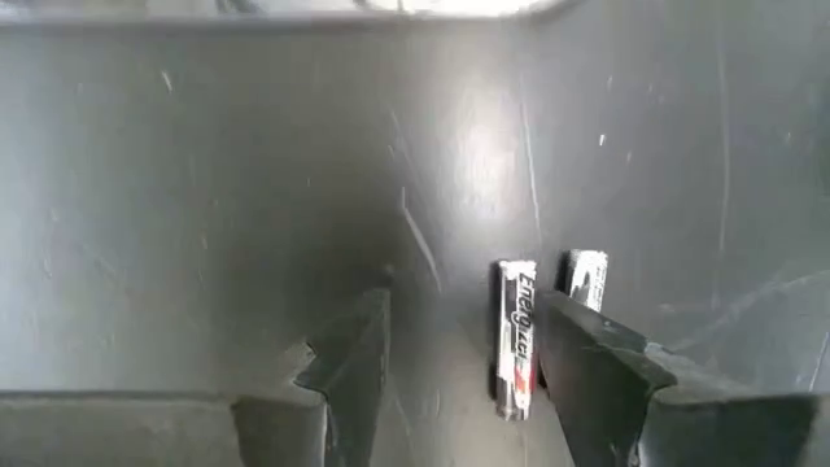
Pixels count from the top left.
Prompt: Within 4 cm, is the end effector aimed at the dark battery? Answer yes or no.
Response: yes

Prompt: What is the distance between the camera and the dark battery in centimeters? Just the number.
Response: 11

